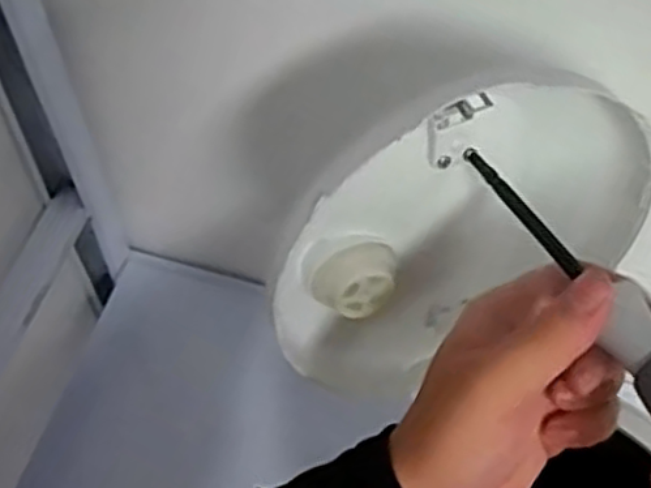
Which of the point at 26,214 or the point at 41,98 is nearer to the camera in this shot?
the point at 41,98

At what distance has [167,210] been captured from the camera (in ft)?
2.367

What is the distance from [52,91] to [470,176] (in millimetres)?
326

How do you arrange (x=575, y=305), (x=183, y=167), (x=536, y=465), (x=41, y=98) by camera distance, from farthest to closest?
(x=183, y=167) → (x=41, y=98) → (x=536, y=465) → (x=575, y=305)

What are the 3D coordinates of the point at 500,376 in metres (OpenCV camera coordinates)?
(0.066, 0.050, 0.326)

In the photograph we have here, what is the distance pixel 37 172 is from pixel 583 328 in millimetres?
477

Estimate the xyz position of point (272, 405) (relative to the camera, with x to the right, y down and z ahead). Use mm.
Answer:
(-44, 132, 702)

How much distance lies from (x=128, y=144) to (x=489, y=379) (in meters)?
0.410

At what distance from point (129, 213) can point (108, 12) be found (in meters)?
0.211

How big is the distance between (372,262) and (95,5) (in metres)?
0.269

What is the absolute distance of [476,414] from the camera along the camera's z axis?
329 millimetres

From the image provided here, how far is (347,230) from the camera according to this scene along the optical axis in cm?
42.8

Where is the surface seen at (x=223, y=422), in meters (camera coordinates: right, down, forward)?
(-0.083, 0.146, 0.705)

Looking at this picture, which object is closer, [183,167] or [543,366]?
[543,366]

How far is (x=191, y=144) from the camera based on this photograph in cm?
66.1

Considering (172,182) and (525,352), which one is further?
(172,182)

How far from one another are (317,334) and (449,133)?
5.52 inches

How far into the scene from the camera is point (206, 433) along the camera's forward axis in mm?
705

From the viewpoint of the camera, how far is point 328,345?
1.573 feet

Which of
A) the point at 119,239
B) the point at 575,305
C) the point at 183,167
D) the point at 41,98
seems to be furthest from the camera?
the point at 119,239

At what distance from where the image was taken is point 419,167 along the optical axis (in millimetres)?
414

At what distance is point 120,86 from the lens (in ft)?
1.995

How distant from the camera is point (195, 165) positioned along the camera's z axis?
679 mm
